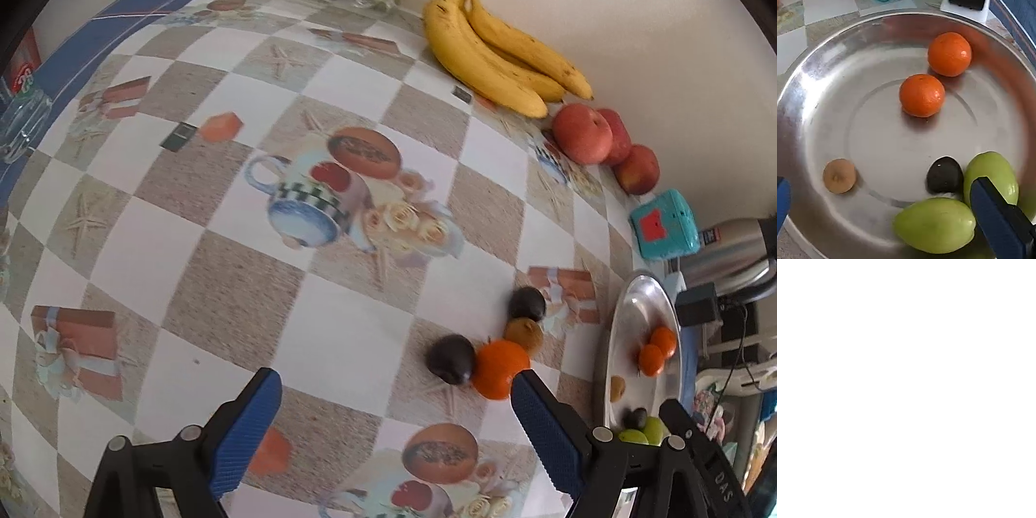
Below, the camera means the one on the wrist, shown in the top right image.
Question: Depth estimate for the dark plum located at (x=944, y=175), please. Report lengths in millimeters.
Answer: ~166 mm

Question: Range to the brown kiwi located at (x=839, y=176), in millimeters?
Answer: ~173 mm

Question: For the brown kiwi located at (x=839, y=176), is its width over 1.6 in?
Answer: no

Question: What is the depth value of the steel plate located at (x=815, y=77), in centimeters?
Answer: ~22.0 cm

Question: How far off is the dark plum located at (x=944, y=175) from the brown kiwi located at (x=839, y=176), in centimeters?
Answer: ~7.5 cm

